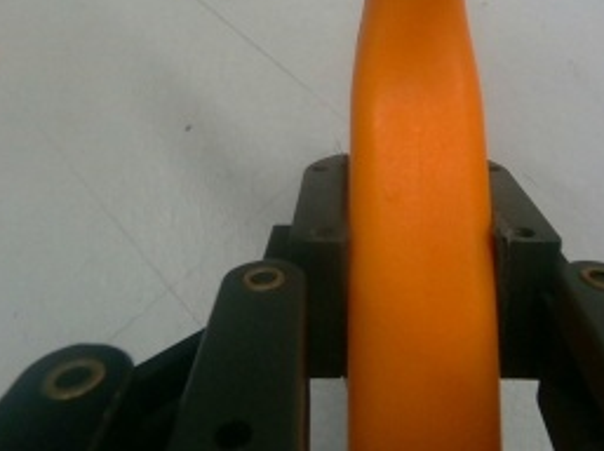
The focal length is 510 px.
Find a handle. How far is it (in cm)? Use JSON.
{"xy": [419, 123], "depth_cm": 8.6}
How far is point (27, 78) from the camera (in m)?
0.23
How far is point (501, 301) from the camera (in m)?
0.08
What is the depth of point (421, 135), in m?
0.09
